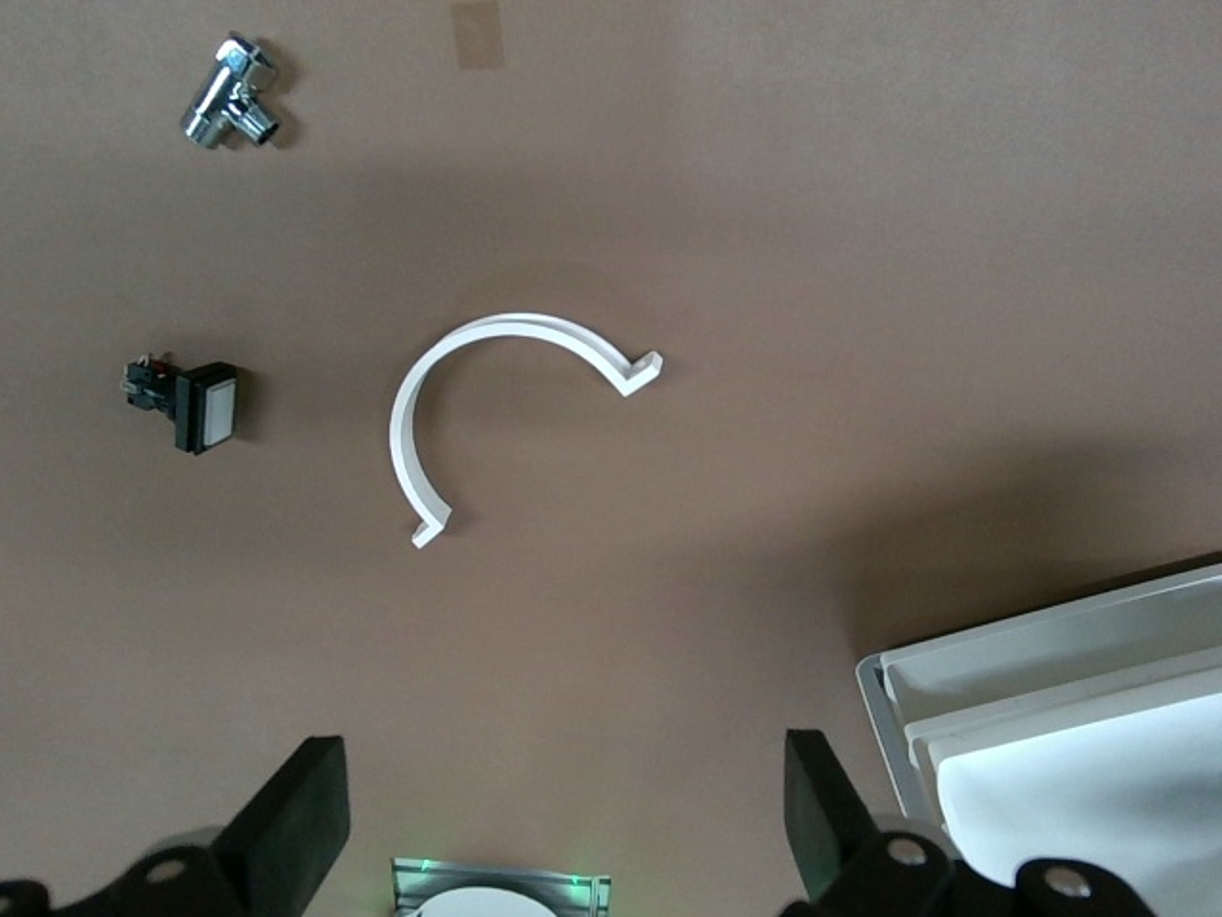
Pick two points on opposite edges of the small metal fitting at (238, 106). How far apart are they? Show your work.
Real size ~ 5.4 cm
Edge pixels: (220, 142), (267, 52)
Size in the image = sqrt((267 - 220)**2 + (142 - 52)**2) = 102 px
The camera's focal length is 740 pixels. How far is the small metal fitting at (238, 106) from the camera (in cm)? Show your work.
Distance from the camera = focal length * real size / size in the image = 740 * 5.4 / 102 = 39.2 cm
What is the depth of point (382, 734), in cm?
58.3
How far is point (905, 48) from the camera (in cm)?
36.2
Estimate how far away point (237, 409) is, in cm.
46.5
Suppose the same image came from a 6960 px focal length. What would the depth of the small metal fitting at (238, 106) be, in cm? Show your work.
Distance from the camera = focal length * real size / size in the image = 6960 * 5.4 / 102 = 368.5 cm
